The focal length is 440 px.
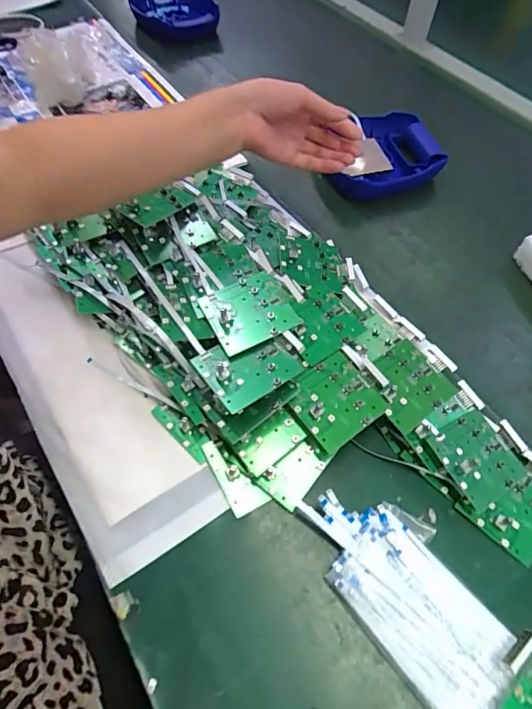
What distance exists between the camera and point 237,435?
39.4 cm

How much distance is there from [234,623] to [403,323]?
34.0 centimetres

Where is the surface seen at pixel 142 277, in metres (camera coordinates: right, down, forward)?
(-0.136, -0.084, 0.487)

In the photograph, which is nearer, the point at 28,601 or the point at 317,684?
the point at 317,684

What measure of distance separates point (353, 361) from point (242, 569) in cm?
21.9

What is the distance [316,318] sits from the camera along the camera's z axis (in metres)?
0.48

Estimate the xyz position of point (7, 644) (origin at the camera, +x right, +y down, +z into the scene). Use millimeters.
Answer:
(-210, 236, 359)

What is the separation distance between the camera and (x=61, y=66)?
747 millimetres

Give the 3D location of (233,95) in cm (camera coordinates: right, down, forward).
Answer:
(-2.9, -23.3, 39.8)

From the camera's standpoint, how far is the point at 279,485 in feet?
1.35

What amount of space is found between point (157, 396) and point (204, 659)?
231 mm

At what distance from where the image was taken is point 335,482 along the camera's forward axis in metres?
0.41

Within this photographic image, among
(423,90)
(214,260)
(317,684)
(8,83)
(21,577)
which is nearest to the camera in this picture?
(317,684)

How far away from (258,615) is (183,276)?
32.8cm

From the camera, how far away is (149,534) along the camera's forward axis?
15.35 inches

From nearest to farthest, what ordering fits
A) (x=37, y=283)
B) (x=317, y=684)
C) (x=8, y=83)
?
1. (x=317, y=684)
2. (x=37, y=283)
3. (x=8, y=83)

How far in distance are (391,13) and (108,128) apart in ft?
3.74

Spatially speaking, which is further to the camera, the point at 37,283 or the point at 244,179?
the point at 244,179

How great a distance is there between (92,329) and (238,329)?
18.1 cm

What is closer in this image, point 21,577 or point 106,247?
point 21,577

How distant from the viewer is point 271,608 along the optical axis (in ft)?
1.19

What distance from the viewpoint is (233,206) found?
1.914 ft

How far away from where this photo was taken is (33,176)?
0.39 meters
